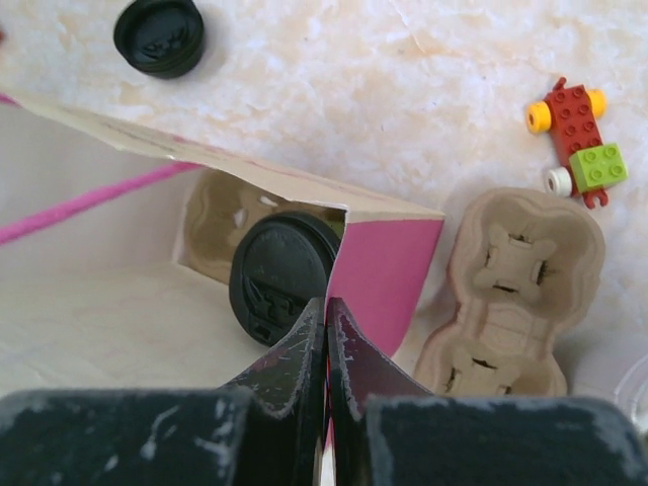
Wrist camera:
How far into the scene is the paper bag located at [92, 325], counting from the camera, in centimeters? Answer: It's about 26.1 centimeters away.
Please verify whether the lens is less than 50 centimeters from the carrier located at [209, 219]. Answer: yes
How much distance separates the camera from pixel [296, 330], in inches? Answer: The depth is 4.3 inches.
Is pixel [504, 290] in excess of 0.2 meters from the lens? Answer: yes
